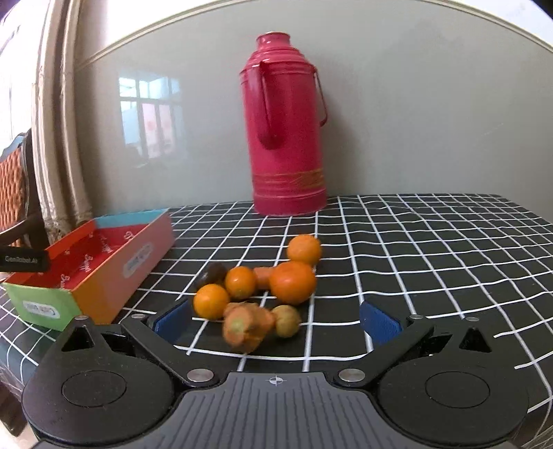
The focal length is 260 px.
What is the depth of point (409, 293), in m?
0.223
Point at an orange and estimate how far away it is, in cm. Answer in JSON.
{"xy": [292, 281], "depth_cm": 21.8}
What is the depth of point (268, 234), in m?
0.397
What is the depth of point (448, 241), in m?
0.307
